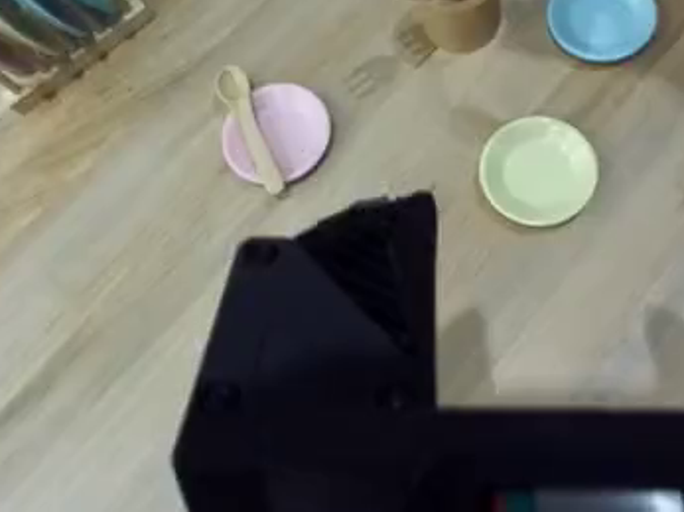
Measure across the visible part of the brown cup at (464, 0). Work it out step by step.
Physical size ≈ 4.7 cm
Opposite edges: (430, 0), (499, 0)
Apparent size = 499 - 430 = 69 px
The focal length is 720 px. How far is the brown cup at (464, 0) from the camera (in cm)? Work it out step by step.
Depth = focal length × physical size / apparent size = 720 × 4.7 / 69 = 49.0 cm
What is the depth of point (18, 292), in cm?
50.3
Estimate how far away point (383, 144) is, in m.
0.52
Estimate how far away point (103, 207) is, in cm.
52.1
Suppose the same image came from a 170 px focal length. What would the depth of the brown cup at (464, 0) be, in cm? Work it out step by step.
Depth = focal length × physical size / apparent size = 170 × 4.7 / 69 = 11.6 cm
